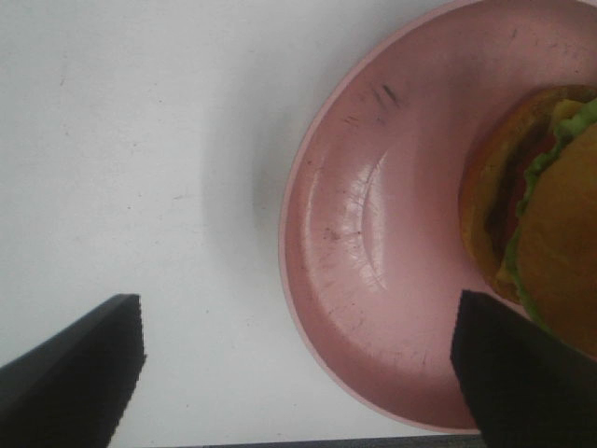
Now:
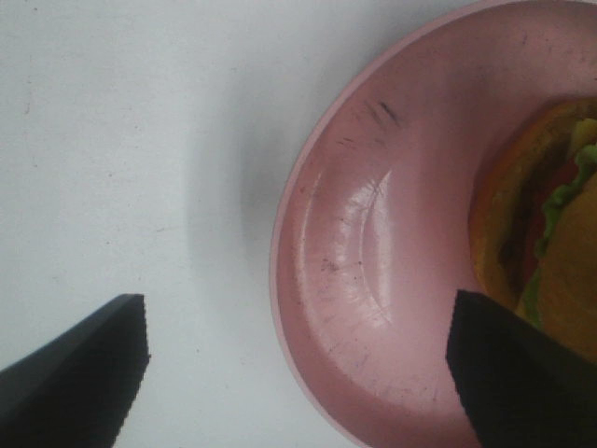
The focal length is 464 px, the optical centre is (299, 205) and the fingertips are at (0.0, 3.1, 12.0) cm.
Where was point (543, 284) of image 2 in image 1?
[522, 240]
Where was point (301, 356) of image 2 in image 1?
[305, 316]
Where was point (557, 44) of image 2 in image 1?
[543, 38]
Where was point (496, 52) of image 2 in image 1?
[488, 44]
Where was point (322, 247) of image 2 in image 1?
[325, 217]
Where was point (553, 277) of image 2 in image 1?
[531, 233]
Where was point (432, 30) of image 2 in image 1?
[430, 19]
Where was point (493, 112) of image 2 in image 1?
[482, 97]
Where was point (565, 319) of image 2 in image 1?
[540, 268]
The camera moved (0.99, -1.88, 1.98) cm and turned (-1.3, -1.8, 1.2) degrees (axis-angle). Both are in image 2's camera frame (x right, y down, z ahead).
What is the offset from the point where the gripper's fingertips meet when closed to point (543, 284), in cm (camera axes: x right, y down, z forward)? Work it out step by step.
Same point in image 1: (522, 240)
Lens distortion: small
Without the rotation = (522, 240) rotated by (1.3, 1.8, -1.2) degrees = (540, 225)
Shift in y = 225 − 284 = -59 px
Pixels from centre = 225 − 205 = 20 px
Depth = (focal length × move down − pixels from centre × move ahead) ÷ shift = (464 × (-1.88) − 20 × 1.98) ÷ (-59) = (-872.32 − 39.6) ÷ (-59) = -911.92 ÷ (-59) = 15.5 cm
Right of the camera = (x − centre x) × depth ÷ focal length = (543 − 299) × 15.5 ÷ 464 = 8.2 cm
Down from the camera = (y − centre y) × depth ÷ focal length = (284 − 205) × 15.5 ÷ 464 = 2.6 cm
Offset = (right, down, depth) − fingertips = (8.2, 2.6, 15.5) − (0.0, 3.1, 12.0) = (8.2, -0.5, 3.5) cm
Would the fingertips close on that exact spot? no
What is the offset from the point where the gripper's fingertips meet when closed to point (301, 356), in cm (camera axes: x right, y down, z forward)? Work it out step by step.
Same point in image 1: (305, 316)
Lens distortion: small
Without the rotation = (305, 316) rotated by (1.3, 1.8, -1.2) degrees = (322, 305)
Shift in y = 305 − 356 = -51 px
Pixels from centre = 305 − 205 = 100 px
Depth = (focal length × move down − pixels from centre × move ahead) ÷ shift = (464 × (-1.88) − 100 × 1.98) ÷ (-51) = (-872.32 − 198) ÷ (-51) = -1070.32 ÷ (-51) = 21.0 cm
Right of the camera = (x − centre x) × depth ÷ focal length = (301 − 299) × 21.0 ÷ 464 = 0.1 cm
Down from the camera = (y − centre y) × depth ÷ focal length = (356 − 205) × 21.0 ÷ 464 = 6.8 cm
Offset = (right, down, depth) − fingertips = (0.1, 6.8, 21.0) − (0.0, 3.1, 12.0) = (0.1, 3.7, 9.0) cm
Would the fingertips close on that exact spot? no
